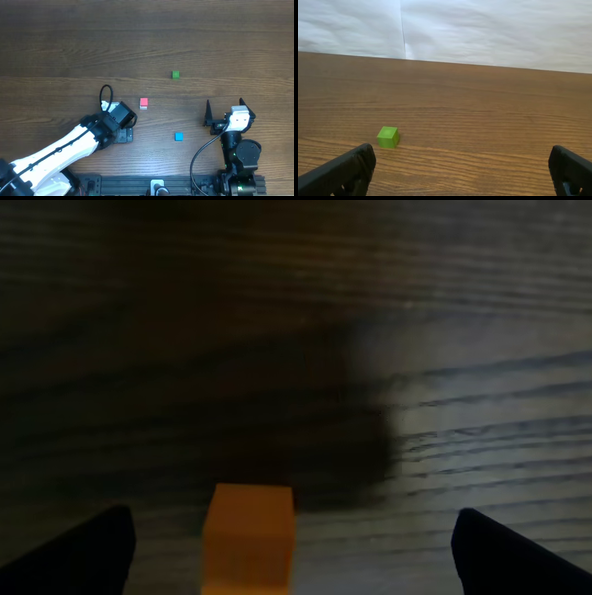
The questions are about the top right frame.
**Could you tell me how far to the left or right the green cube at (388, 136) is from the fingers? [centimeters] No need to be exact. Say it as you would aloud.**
left thirteen centimetres

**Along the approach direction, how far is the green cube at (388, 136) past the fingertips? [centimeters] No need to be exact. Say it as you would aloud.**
sixteen centimetres

